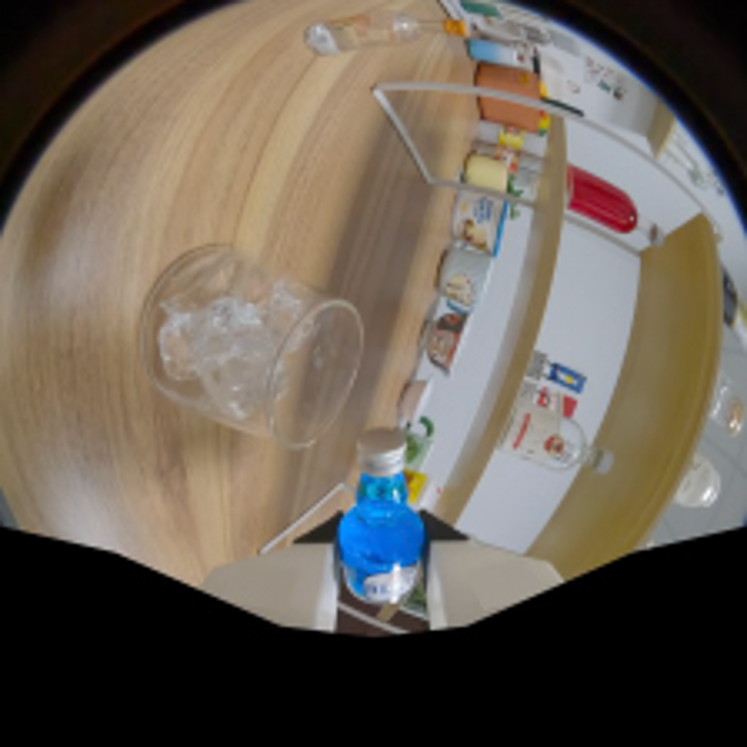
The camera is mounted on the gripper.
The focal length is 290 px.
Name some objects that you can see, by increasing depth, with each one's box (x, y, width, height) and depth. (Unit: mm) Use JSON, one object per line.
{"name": "clear glass with ice", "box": [140, 247, 223, 203], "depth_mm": 90}
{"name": "clear glass bottle", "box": [500, 400, 114, 74], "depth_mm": 160}

